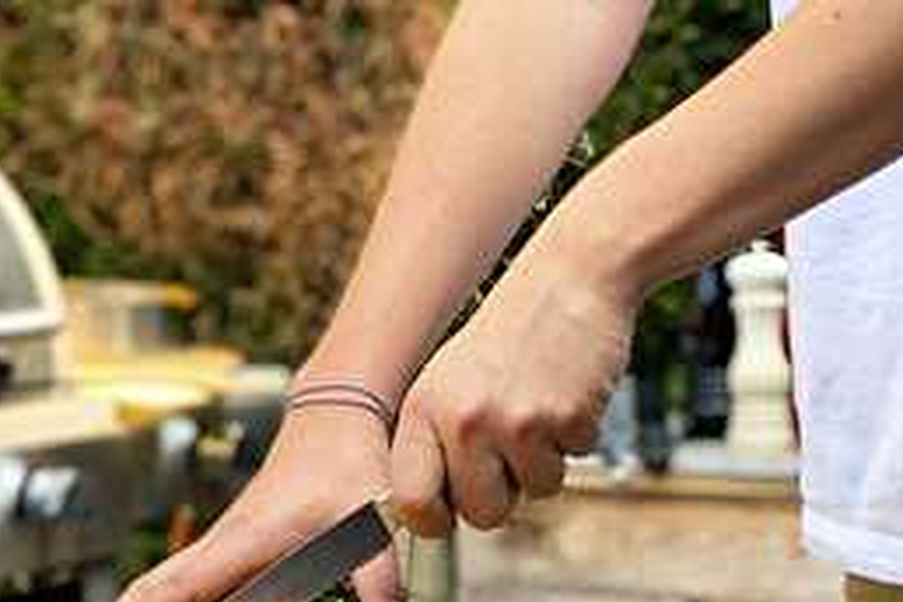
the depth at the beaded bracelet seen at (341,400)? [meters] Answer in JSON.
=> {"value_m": 1.953}
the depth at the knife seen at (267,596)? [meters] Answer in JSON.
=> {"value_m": 1.914}
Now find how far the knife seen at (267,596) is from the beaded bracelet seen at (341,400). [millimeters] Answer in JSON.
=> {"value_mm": 113}
